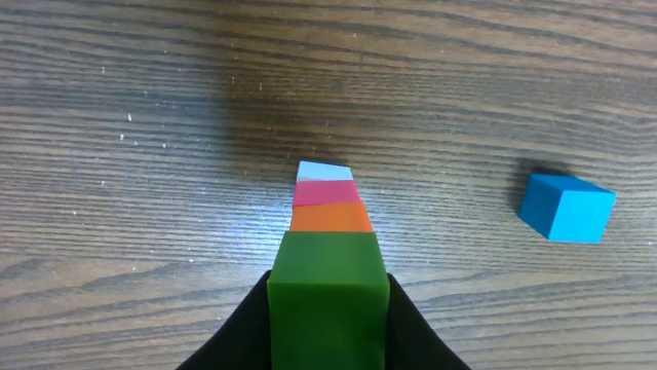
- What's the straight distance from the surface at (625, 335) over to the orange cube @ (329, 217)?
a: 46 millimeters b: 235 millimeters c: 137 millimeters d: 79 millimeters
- b: 235 millimeters
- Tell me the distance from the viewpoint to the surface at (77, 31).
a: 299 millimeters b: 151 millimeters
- b: 151 millimeters
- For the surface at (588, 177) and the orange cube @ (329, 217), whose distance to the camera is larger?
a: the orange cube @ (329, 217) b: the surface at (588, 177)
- b: the surface at (588, 177)
